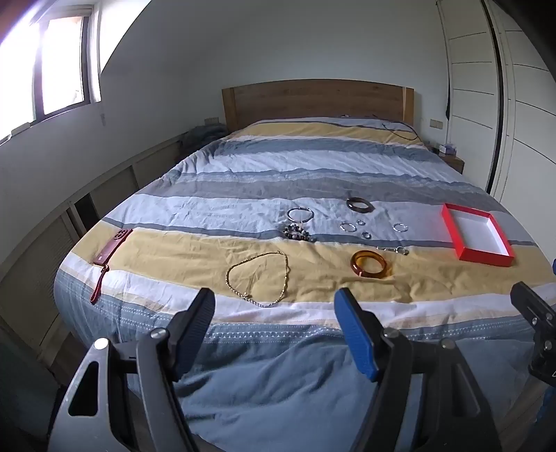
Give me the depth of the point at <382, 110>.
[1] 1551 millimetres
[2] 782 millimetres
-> 1
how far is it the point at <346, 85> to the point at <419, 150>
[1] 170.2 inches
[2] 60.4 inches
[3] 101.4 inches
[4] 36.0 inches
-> 4
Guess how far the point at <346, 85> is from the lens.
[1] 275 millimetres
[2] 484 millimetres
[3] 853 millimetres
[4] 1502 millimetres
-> 4
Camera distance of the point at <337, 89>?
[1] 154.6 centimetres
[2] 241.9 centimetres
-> 1
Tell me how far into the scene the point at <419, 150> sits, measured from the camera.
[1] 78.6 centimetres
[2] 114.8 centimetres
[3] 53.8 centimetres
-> 2
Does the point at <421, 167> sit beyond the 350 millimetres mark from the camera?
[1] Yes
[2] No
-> 1
